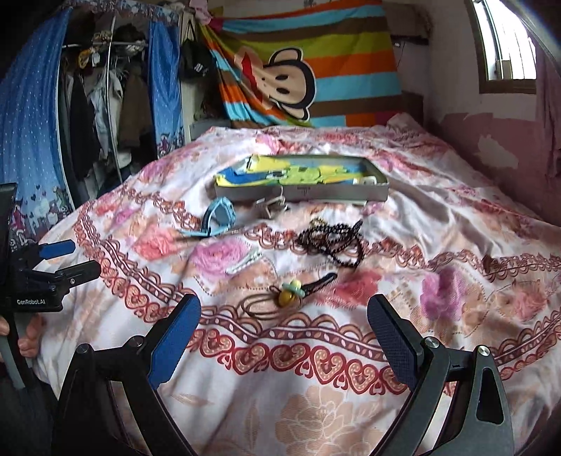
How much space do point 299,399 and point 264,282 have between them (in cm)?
13.9

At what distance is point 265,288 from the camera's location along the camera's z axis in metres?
0.227

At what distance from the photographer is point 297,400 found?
0.111m

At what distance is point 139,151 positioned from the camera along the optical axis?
108.3 cm

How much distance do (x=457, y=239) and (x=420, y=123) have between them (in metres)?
1.770

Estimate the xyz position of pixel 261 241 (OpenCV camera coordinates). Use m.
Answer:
(-0.028, 0.007, 0.308)

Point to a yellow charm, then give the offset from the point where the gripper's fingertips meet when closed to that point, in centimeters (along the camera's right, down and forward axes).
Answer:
[288, 298], offset (0.5, 2.5, 7.8)

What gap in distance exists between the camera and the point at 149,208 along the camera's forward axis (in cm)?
34.8

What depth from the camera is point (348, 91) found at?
1387mm

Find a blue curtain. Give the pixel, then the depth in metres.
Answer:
[164, 85], 0.983 metres

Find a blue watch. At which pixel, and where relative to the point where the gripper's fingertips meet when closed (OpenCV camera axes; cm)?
(217, 218), offset (-11.6, -7.0, 24.7)

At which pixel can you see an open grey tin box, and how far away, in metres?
[316, 193], 0.388 metres

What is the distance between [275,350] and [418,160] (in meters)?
1.070

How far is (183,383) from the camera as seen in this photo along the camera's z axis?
11.7 centimetres

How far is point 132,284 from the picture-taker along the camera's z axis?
19.7 centimetres

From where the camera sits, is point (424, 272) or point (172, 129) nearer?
point (424, 272)

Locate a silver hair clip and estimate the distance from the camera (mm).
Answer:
[245, 261], 273 mm

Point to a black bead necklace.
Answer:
(333,242)

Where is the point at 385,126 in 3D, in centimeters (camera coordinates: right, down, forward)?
(81.4, -86.3, 138.4)

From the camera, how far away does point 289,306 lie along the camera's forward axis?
0.663 ft

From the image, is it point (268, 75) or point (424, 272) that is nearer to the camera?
point (424, 272)

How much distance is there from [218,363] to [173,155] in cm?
74.5

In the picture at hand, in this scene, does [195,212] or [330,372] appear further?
[195,212]
